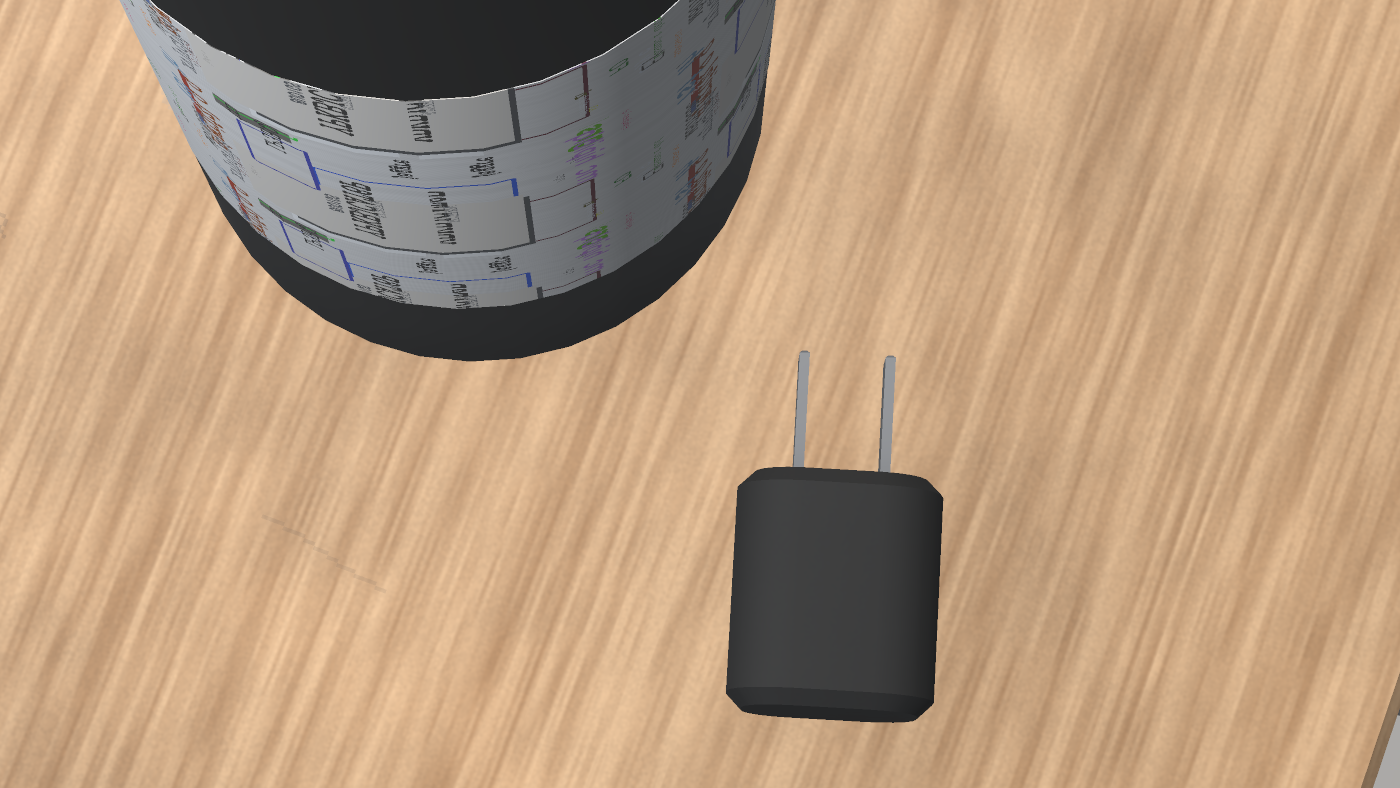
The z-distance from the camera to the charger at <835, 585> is 56.4 cm.
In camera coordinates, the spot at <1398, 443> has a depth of 59.1 cm.
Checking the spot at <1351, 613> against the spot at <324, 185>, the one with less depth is the spot at <324, 185>.
